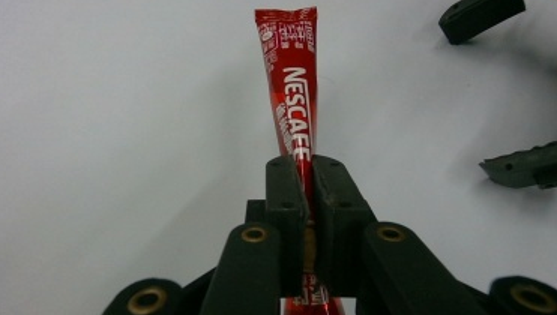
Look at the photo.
- I'd like to know the distance between the sachet at (292, 84) and the spot at pixel (254, 185). Use inches. Just the number.
= 2
- Need to know if the sachet at (292, 84) is further from the camera than the spot at pixel (242, 248). (Y/N)
= Y
- I want to know how far the spot at pixel (44, 233) is from the camera. Use inches. Just the number.
= 6
- distance from camera to the spot at pixel (254, 185) (inches)? Just the number.
= 6
- What is the distance between the spot at pixel (81, 114) and the spot at pixel (496, 234), measured point to point (inches)? Just the number.
= 9
- I want to know how far the spot at pixel (132, 276) is from the camera. Use inches. Just the number.
= 6
- Estimate how far from the lens the spot at pixel (81, 114) is. Use inches. Just the number.
= 7
